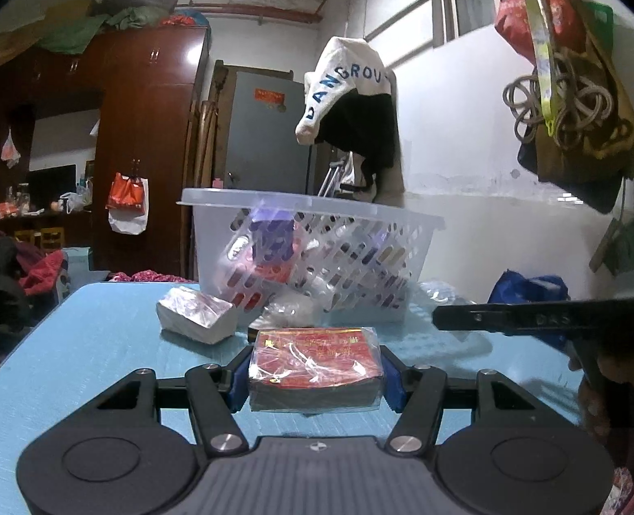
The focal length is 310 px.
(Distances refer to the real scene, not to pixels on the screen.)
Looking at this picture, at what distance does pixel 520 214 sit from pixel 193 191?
851 millimetres

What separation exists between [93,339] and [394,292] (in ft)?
1.031

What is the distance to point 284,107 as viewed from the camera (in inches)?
100.78

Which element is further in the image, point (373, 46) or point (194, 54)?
point (194, 54)

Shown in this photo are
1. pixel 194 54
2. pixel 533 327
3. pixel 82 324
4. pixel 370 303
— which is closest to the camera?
pixel 533 327

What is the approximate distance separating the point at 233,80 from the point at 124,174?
4.263ft

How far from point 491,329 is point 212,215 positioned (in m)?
0.233

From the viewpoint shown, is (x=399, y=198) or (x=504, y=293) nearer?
(x=504, y=293)

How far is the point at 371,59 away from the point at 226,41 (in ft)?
6.653

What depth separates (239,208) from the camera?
251 millimetres

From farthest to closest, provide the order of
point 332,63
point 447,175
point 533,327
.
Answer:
1. point 332,63
2. point 447,175
3. point 533,327

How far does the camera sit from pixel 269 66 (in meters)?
2.619

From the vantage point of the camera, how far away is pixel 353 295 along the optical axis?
31.7cm

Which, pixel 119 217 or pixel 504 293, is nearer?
pixel 504 293

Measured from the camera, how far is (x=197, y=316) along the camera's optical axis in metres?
0.239

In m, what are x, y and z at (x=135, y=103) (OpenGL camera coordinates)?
(-1.416, 1.255, -1.860)

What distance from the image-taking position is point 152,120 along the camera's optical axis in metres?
1.947

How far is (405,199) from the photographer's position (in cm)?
132.1

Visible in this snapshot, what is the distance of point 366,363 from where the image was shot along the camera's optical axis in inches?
4.84

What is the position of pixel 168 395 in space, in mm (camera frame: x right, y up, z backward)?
(-49, -45, -84)

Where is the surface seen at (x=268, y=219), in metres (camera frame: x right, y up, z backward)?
(-0.042, 0.034, -0.263)

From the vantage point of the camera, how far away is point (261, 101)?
2474 millimetres

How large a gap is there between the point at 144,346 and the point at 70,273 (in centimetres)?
132.2
